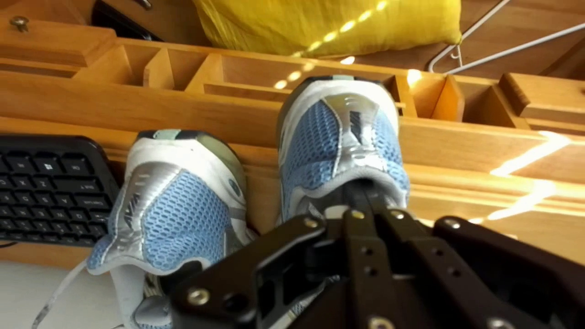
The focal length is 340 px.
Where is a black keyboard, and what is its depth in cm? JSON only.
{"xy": [60, 188], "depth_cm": 28.2}
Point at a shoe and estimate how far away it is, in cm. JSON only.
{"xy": [177, 229], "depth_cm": 20.3}
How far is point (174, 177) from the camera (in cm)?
21.3
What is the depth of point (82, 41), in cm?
44.9
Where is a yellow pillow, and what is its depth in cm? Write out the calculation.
Pixel: (299, 28)
Edges: (204, 28), (459, 28)
Span in the image = 459 - 204 = 255 px
Physical span: about 40.2 cm
Distance = focal length * physical span / span in the image = 340 * 40.2 / 255 = 53.6 cm
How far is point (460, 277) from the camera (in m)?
0.086
